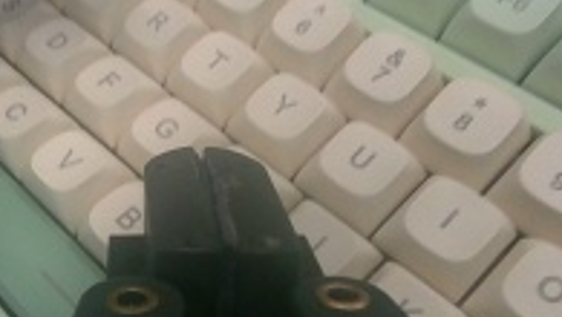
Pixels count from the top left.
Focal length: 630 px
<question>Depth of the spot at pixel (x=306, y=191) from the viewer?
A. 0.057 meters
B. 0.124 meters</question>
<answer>B</answer>
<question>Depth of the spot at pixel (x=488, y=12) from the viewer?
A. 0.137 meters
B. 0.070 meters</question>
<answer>A</answer>
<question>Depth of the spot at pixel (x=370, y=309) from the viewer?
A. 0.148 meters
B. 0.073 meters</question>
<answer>B</answer>
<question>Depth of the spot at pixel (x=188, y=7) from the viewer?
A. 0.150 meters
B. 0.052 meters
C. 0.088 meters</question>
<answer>A</answer>
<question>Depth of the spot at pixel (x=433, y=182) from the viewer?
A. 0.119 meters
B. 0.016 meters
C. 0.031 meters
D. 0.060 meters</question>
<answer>A</answer>
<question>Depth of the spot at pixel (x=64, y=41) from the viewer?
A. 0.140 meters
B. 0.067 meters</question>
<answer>A</answer>
